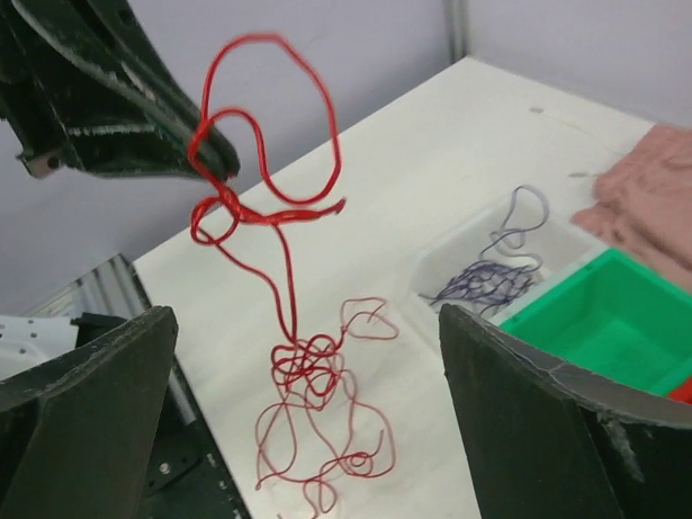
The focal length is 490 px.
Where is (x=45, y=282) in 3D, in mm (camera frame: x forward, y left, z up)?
(728, 473, -35)

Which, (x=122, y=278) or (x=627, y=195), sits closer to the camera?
(x=627, y=195)

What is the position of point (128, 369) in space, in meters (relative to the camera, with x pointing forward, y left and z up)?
(0.107, 0.049, -0.025)

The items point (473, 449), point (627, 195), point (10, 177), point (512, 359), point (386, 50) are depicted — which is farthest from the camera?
point (386, 50)

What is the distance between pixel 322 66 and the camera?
80.8cm

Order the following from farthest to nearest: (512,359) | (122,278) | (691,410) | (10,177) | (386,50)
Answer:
(386,50), (122,278), (10,177), (512,359), (691,410)

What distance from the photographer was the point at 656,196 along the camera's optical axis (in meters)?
0.541

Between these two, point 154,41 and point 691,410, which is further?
point 154,41

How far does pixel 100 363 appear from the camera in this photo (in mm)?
94

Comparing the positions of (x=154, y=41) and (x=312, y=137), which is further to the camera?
(x=312, y=137)

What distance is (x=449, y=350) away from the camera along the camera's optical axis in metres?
0.142

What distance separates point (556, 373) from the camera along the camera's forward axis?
94mm

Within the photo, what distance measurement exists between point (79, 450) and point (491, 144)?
0.730 m

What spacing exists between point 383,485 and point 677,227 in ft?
1.286

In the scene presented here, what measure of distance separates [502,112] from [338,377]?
1.650ft

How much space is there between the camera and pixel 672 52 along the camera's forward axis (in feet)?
2.108

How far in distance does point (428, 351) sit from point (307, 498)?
193 millimetres

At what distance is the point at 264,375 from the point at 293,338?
0.177 feet

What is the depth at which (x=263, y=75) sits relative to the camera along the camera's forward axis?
757mm

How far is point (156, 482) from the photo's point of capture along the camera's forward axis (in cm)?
49.4

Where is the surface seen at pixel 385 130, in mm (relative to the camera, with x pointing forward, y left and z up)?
(819, -64, 216)

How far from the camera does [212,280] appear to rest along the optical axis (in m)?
0.682

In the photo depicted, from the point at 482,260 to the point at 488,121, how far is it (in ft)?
0.994
